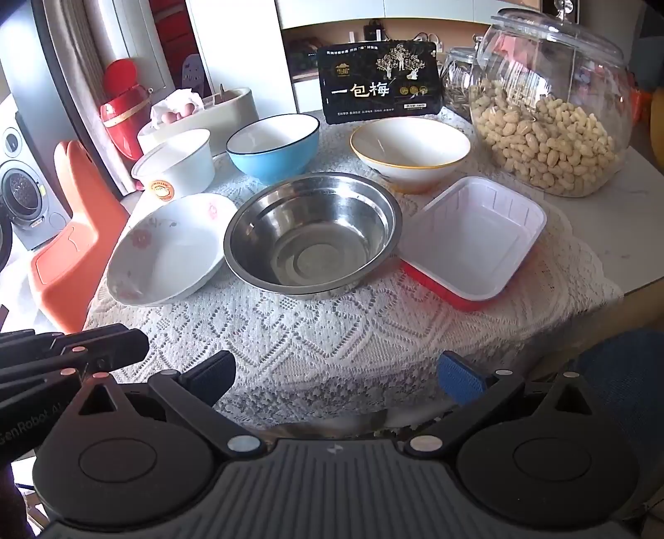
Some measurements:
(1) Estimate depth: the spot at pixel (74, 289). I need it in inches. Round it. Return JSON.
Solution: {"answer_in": 23}
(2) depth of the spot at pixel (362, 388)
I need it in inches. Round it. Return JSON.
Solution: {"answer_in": 10}
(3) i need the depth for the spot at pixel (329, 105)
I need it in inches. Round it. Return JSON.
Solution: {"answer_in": 21}
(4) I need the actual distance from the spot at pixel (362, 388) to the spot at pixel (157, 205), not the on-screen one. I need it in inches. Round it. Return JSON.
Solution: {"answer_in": 18}
